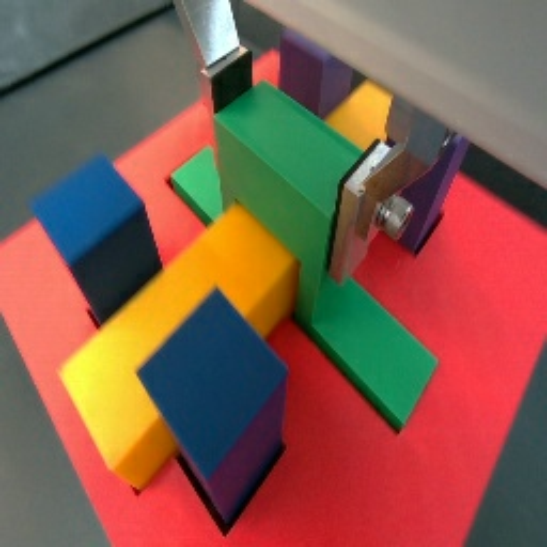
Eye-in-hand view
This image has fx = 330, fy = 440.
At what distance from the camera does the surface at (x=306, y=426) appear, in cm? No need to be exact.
14 centimeters
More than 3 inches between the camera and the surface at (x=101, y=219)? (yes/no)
yes
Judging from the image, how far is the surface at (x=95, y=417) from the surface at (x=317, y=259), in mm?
89 millimeters
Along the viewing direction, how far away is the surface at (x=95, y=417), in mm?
112 millimeters
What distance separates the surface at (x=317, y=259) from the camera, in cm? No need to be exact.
13 centimeters
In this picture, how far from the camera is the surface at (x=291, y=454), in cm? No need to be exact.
13 centimeters
